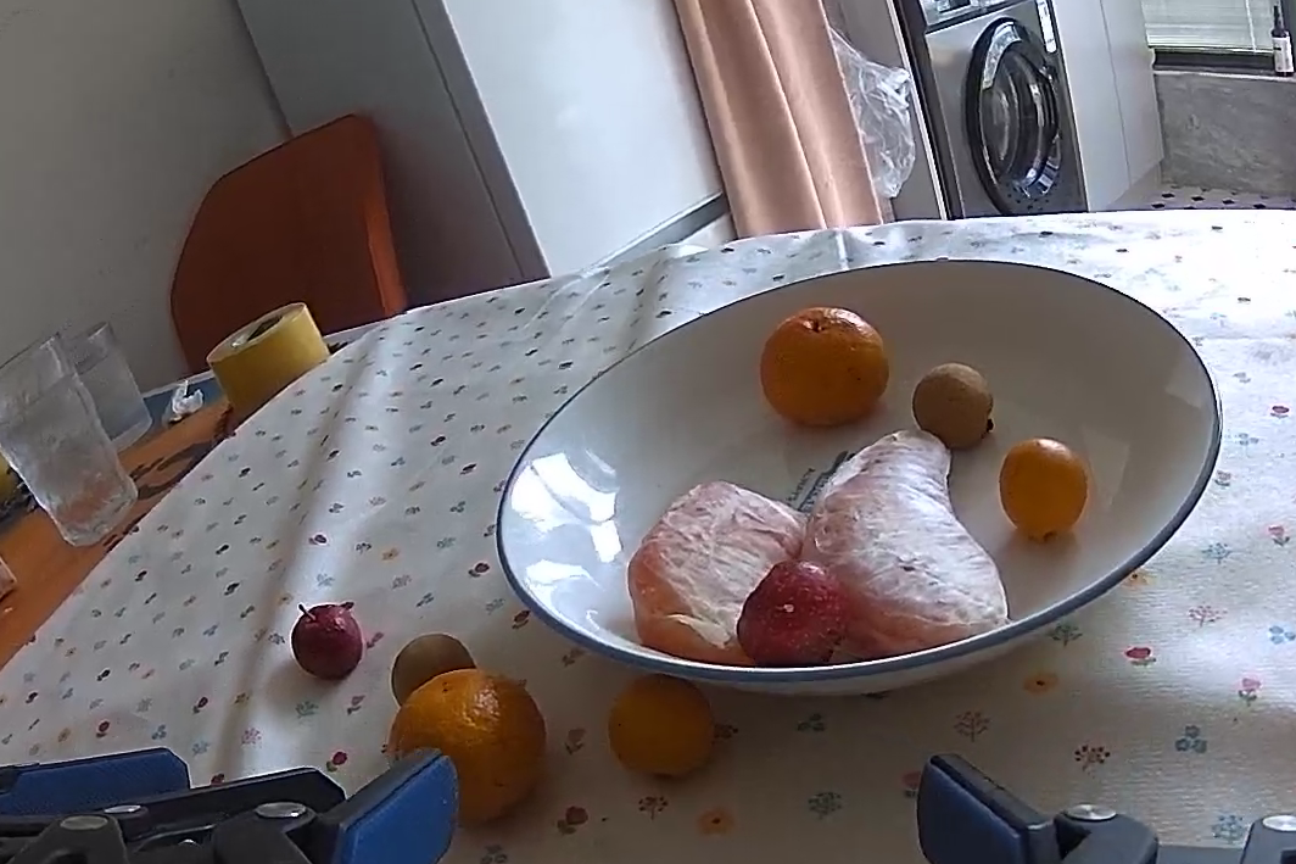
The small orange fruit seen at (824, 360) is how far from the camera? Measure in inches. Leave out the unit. 11.2
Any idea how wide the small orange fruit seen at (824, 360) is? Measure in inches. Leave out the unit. 1.7
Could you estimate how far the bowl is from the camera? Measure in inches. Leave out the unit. 10.1
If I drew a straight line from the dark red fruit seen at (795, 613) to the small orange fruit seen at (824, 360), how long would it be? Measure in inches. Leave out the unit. 4.8
